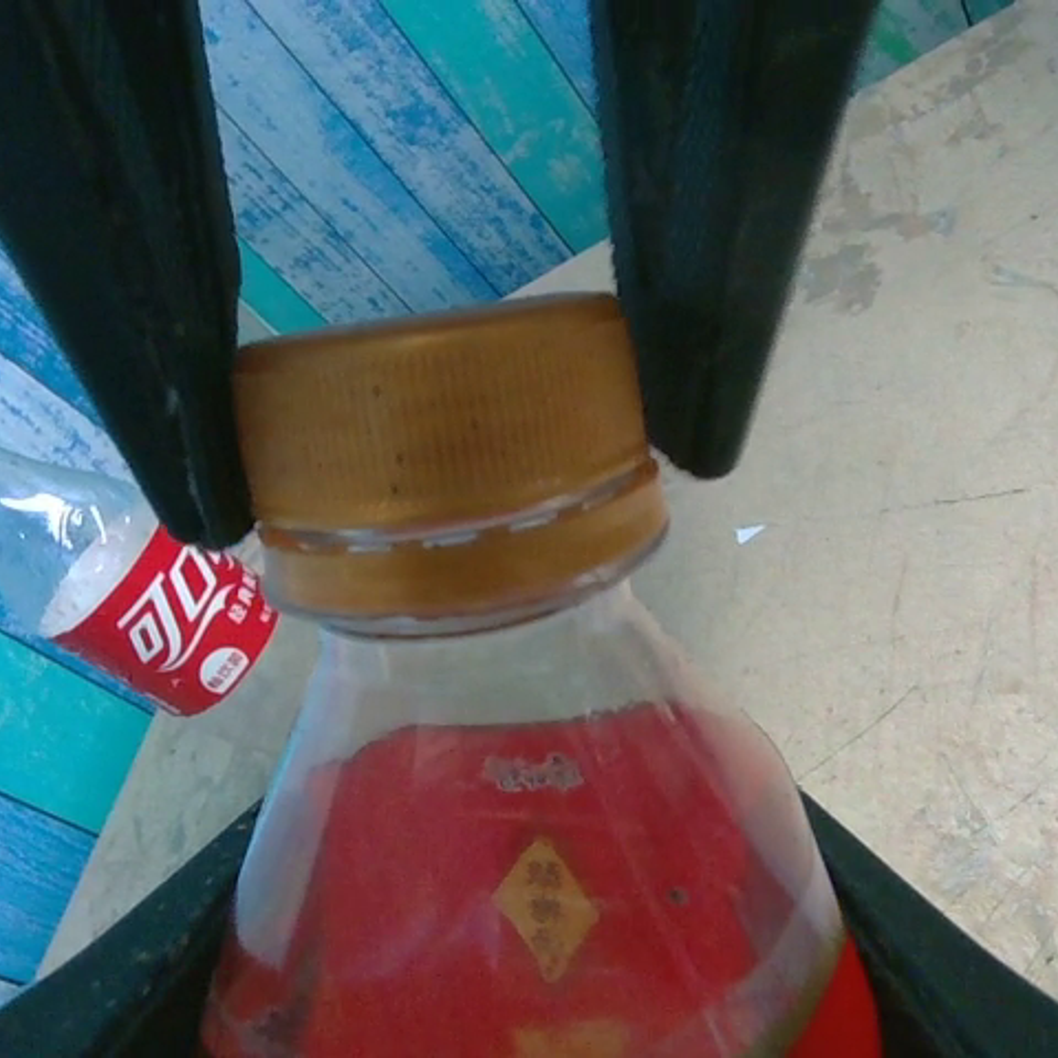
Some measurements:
Which has less clearance from the photo's top edge, the red-wrapped bottle at column 527, row 847 or the orange cap at column 448, row 463?
1. the red-wrapped bottle 2. the orange cap
Answer: 2.
If you convert top-origin pixel y to y-up coordinates using y' = height - y, which has the larger y', the red-wrapped bottle at column 527, row 847 or the orange cap at column 448, row 463?
1. the red-wrapped bottle 2. the orange cap
Answer: 2.
